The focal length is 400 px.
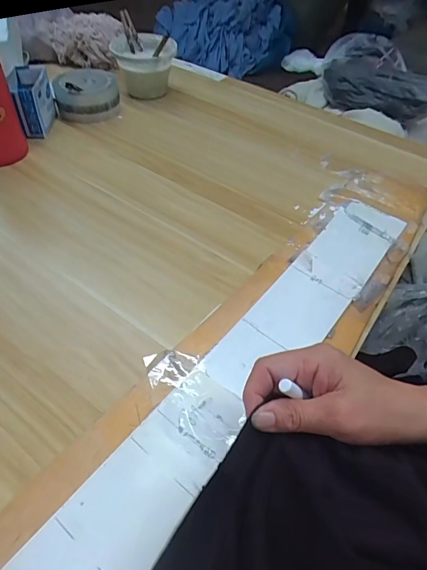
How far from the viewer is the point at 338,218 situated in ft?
1.639

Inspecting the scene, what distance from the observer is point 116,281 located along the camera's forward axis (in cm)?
43.1

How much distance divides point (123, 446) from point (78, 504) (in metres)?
0.048

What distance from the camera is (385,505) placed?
0.238 metres

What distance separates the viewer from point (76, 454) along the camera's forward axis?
31.2 cm

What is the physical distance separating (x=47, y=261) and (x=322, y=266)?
0.306 metres

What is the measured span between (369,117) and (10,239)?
0.850m

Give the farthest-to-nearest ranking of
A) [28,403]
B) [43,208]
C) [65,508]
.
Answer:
1. [43,208]
2. [28,403]
3. [65,508]

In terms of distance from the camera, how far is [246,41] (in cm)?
193.1

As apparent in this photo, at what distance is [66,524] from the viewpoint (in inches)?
10.80

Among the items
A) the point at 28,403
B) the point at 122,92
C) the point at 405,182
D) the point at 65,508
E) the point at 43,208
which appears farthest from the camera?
the point at 122,92

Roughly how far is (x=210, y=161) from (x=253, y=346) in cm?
31.6

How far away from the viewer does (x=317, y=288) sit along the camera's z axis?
433 millimetres

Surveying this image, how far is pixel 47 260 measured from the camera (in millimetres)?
443

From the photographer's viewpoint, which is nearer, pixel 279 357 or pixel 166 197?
pixel 279 357

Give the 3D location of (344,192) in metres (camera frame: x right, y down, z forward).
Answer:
(0.179, -0.126, 0.546)

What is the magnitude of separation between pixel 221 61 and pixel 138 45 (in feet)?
5.088

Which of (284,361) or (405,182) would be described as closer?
(284,361)

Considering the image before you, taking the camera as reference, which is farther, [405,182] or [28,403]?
[405,182]

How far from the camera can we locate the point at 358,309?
0.418 metres

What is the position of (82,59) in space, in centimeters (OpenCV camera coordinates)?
(-24.3, -42.0, 74.5)

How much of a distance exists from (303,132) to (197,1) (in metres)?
1.789

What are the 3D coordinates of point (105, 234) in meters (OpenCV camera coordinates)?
(-0.129, -0.060, 0.475)
